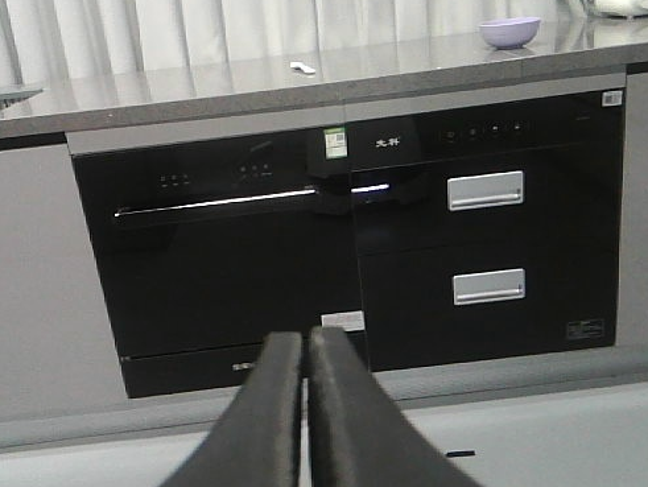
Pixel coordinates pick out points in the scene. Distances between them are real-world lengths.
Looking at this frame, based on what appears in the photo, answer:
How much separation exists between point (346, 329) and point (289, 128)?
500 mm

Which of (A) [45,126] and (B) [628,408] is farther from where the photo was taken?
(B) [628,408]

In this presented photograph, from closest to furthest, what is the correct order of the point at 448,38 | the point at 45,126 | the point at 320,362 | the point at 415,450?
the point at 415,450, the point at 320,362, the point at 45,126, the point at 448,38

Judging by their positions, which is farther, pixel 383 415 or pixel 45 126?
pixel 45 126

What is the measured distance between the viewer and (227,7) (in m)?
1.86

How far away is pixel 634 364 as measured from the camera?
1654 millimetres

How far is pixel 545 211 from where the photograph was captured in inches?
58.23

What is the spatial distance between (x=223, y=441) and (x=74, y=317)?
1.53 meters

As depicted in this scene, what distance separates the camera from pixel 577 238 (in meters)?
1.51

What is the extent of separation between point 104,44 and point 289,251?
38.22 inches

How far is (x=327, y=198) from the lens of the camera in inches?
56.54

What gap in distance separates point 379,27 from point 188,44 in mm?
565

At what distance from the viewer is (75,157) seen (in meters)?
1.36

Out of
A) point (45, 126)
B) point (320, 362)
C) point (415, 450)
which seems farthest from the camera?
point (45, 126)

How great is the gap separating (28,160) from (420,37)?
114.6 centimetres

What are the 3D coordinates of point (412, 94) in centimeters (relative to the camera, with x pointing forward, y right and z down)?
(135.6, 18.3, -30.9)

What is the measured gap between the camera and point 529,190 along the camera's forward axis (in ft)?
4.78

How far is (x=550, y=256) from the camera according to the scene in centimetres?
152.3

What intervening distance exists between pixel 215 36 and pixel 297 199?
75.7 cm

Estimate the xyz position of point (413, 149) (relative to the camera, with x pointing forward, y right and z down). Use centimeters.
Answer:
(140.7, 19.2, -20.1)

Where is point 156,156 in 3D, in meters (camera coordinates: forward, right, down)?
(1.373, -0.355, -0.184)

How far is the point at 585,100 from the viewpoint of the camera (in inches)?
54.65

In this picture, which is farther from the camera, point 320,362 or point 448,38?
point 448,38
